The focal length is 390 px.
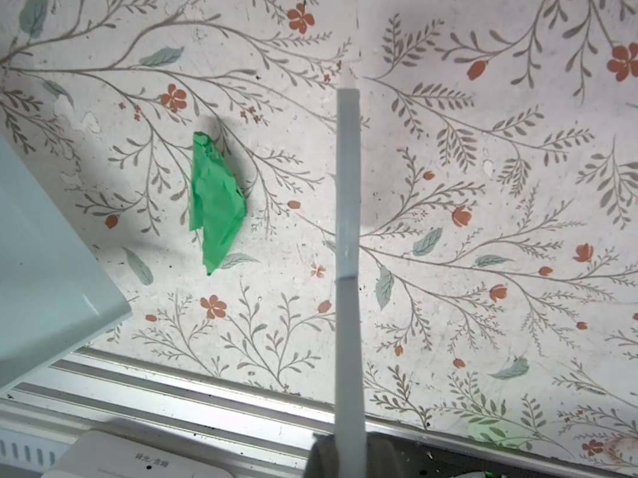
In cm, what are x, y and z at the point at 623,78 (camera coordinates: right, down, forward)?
(16.9, -8.4, 20.3)

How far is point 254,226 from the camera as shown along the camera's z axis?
0.27m

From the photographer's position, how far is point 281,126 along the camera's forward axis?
24.2cm

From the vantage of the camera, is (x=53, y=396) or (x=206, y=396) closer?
(x=206, y=396)

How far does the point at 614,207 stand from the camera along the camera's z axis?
0.733 feet

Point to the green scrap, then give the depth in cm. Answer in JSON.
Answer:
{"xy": [215, 205], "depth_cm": 25.0}

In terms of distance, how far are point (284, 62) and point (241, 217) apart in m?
0.09

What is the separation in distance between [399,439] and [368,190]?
0.18m

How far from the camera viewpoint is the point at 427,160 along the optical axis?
0.23 m

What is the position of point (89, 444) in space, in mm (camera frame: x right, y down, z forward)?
(-177, 151, 324)

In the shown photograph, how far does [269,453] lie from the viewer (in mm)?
323

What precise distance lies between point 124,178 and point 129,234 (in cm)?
3.6

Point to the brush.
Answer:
[348,205]

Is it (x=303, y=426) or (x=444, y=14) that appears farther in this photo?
(x=303, y=426)

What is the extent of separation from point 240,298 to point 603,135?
0.819 ft

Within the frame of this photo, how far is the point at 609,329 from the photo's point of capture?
0.25 metres

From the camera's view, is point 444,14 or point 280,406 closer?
point 444,14

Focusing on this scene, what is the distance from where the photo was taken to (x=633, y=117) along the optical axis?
0.21 metres

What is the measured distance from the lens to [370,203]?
0.25 m
